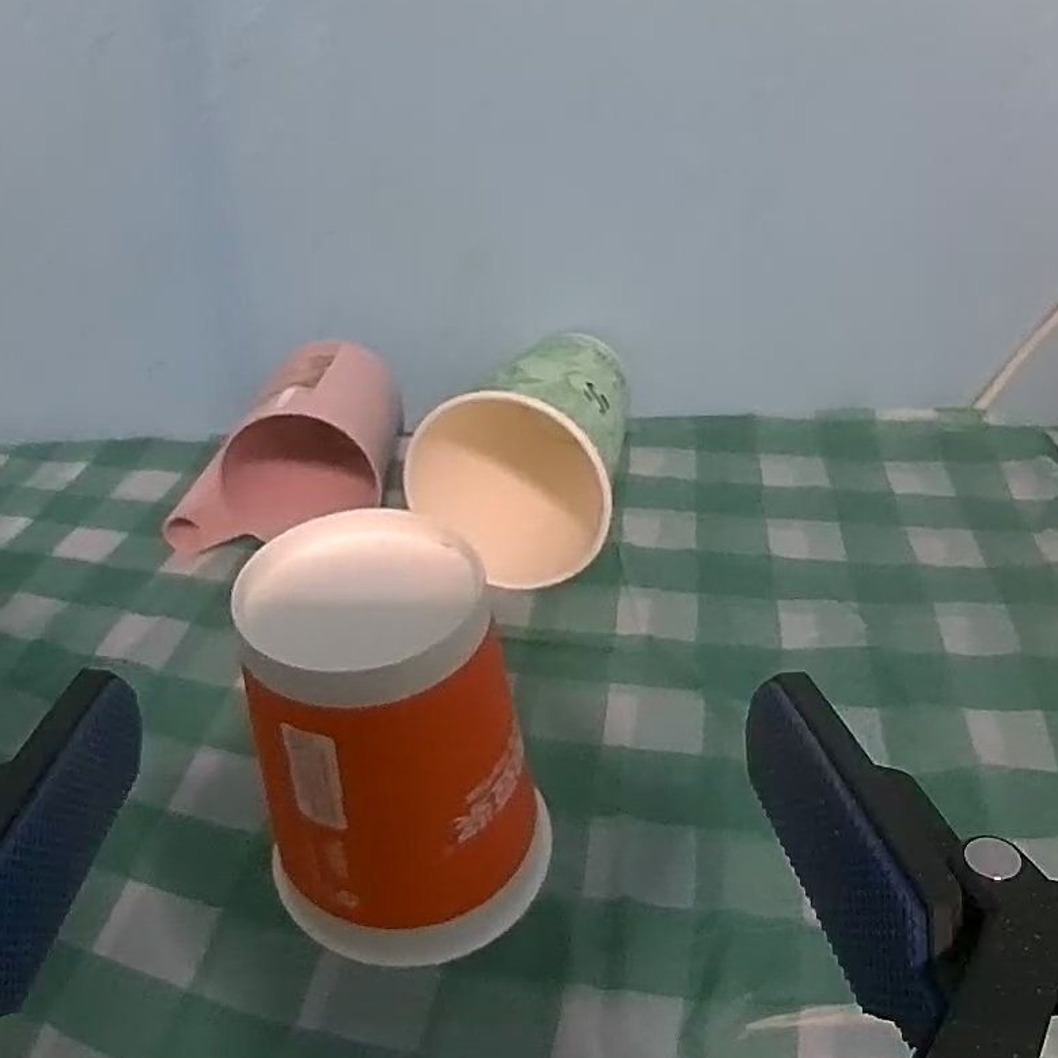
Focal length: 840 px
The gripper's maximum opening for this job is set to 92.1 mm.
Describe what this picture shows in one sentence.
An open gripper faces an upside-down orange and white cup on a green and white checked cloth, with a pink cup and a green cup lying on their sides behind it near a pale blue wall.
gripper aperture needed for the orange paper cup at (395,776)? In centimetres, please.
6.2 centimetres.
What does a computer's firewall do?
A firewall monitors network traffic and blocks connections that its rules don't allow.
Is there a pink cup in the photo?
Yes, there is a pink cup lying on its side.
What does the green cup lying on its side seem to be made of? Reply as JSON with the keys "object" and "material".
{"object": "green cup", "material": "paper"}
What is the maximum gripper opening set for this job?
The maximum gripper opening is set to 92.1 mm.
